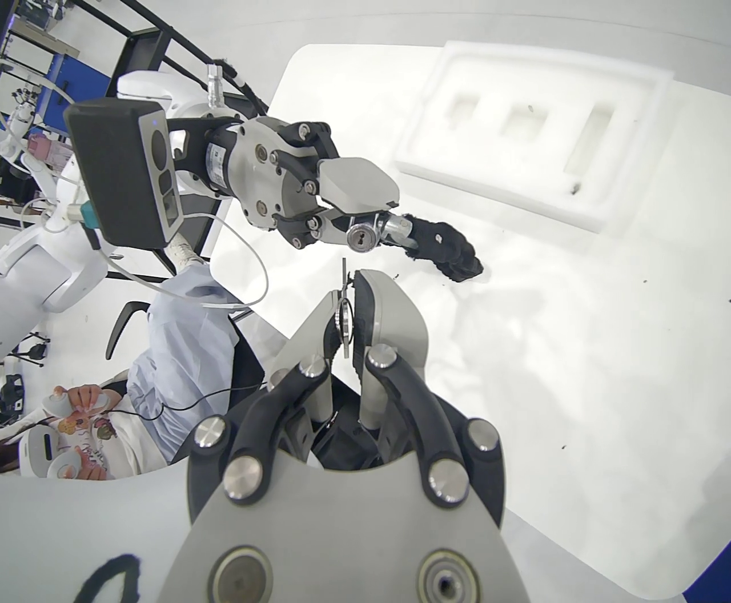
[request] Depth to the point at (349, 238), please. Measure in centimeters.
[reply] about 16.7 centimeters
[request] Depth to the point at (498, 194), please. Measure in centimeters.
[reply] about 38.0 centimeters
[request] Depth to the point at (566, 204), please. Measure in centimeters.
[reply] about 32.8 centimeters
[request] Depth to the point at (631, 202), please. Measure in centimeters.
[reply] about 32.2 centimeters
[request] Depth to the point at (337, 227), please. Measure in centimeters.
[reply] about 19.1 centimeters
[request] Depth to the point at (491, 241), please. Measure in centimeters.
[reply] about 39.9 centimeters
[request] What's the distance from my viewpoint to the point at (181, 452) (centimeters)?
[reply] about 65.4 centimeters
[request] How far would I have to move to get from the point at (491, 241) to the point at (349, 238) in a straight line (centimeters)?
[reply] about 31.3 centimeters
